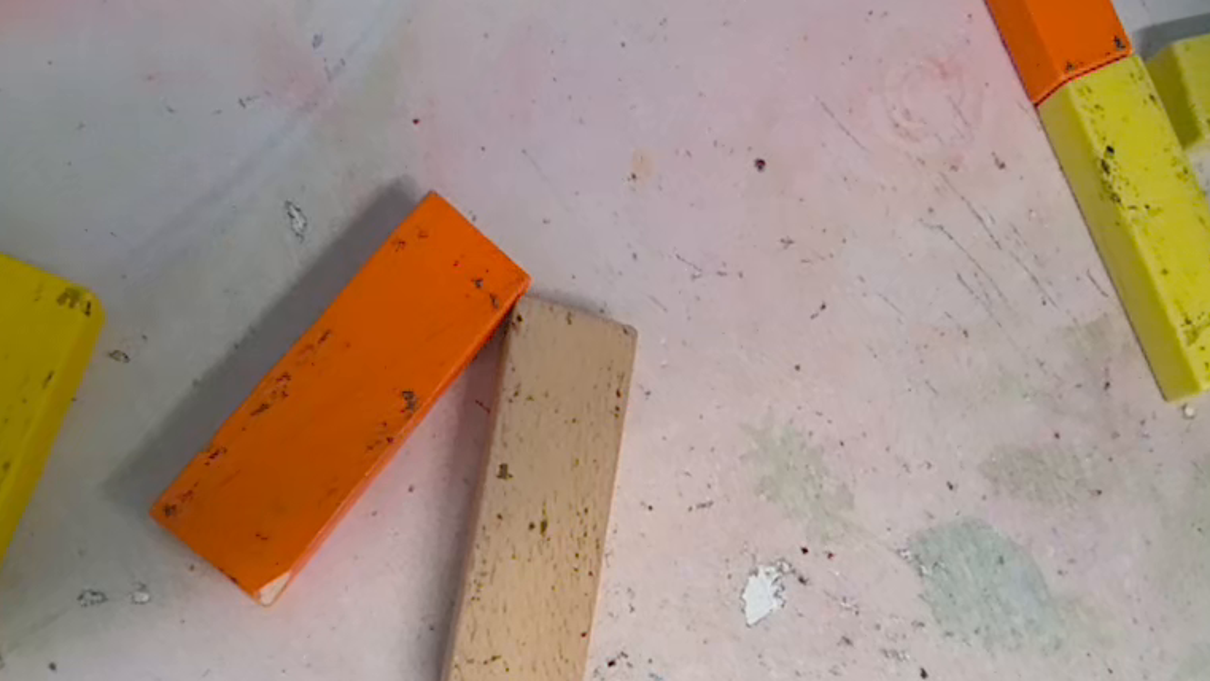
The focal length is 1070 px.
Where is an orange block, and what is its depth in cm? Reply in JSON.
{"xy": [258, 501], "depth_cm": 21.7}
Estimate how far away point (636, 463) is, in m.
0.26
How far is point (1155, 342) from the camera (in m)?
0.30
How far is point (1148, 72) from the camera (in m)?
0.30
